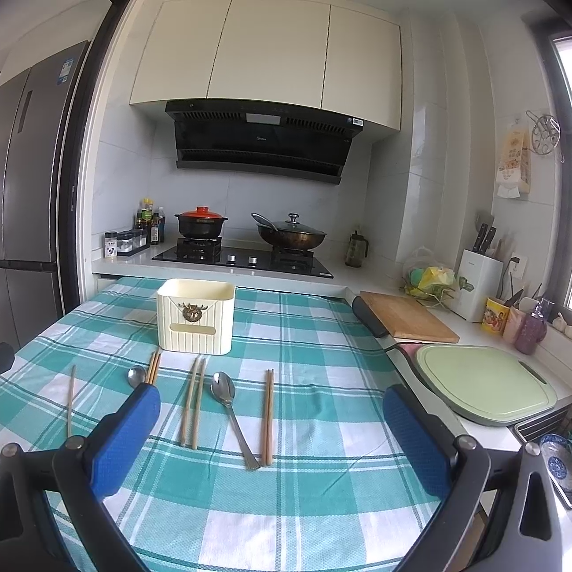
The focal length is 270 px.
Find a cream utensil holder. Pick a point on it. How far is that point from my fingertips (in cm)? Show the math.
Where the fingertips would meet: pixel (272, 378), depth ≈ 12.9 cm
Cream utensil holder: pixel (196, 310), depth ≈ 51.5 cm
Forward = object depth - fingertip depth = 51.5 - 12.9 = 38.6 cm
Right of the fingertips ≈ -14.7 cm
Down from the fingertips ≈ -2.4 cm
Distance = √(forward² + right² + down²) = √(38.6² + (-14.7)² + (-2.4)²) = 41.4 cm
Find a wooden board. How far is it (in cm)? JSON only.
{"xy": [403, 316], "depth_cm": 68.8}
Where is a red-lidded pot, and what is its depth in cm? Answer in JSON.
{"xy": [200, 223], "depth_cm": 112.1}
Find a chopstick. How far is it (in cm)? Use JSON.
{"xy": [196, 416], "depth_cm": 37.9}
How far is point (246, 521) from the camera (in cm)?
22.9
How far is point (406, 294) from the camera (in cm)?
99.2
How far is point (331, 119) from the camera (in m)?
0.95
